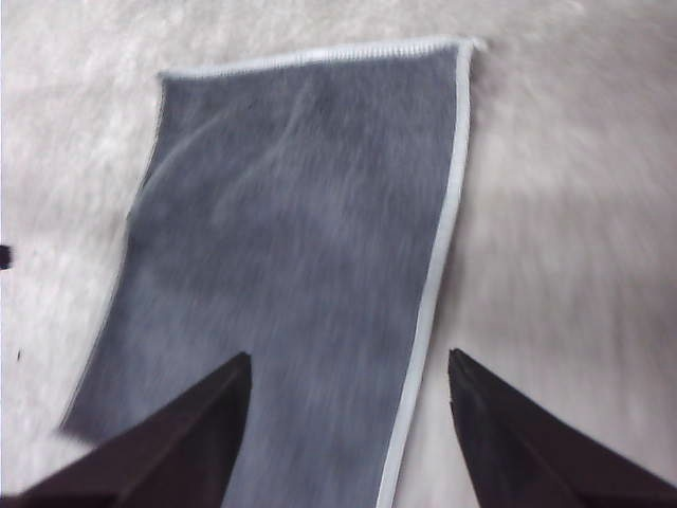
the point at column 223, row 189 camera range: 27.7 cm.
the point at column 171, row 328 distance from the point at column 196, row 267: 3.8 cm.
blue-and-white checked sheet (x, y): No blue-and-white checked sheet in this image.
